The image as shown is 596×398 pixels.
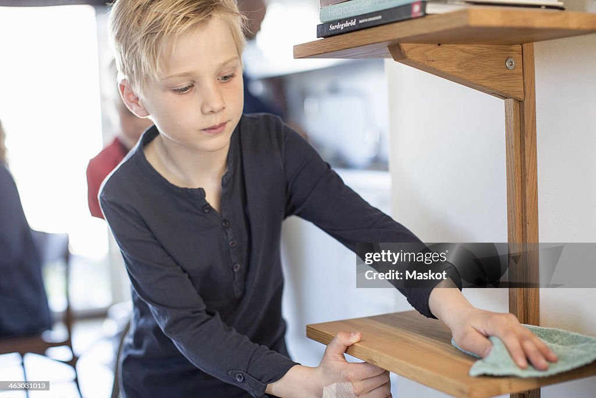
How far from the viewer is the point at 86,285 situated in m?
3.26

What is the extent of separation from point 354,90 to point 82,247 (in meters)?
1.30

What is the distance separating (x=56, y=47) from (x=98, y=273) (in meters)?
1.75

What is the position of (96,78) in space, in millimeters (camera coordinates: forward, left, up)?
(2062, 638, 382)

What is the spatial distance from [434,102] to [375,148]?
144 cm

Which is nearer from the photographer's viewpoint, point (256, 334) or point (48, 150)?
point (256, 334)

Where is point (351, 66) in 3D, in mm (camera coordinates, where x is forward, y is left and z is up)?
(2533, -208, 516)

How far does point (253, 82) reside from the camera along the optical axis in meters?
2.88

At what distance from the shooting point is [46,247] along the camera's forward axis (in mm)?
1685

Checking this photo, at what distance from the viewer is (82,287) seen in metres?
3.26

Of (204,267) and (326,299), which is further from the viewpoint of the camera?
(326,299)

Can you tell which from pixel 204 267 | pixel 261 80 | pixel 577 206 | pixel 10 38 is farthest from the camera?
pixel 261 80

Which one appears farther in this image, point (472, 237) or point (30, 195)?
point (30, 195)

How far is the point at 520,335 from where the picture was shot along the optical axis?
2.32ft

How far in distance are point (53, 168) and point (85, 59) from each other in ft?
1.26

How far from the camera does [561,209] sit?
910 millimetres

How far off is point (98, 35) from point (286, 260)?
1.29 m

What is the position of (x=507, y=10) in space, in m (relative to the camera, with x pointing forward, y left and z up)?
(0.67, -0.22, 0.19)

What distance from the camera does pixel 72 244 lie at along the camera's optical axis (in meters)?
1.94

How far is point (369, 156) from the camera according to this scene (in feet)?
8.60

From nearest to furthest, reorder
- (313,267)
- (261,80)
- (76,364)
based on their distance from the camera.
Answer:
(76,364) → (313,267) → (261,80)

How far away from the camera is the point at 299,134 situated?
1156 millimetres

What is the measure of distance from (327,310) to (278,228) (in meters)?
1.08
